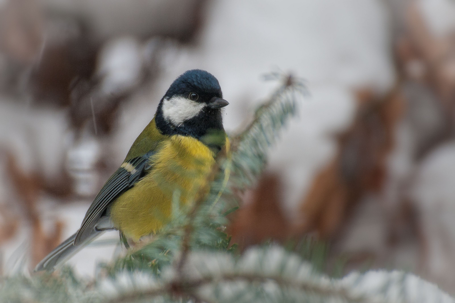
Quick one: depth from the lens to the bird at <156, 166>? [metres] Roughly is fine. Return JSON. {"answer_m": 0.28}
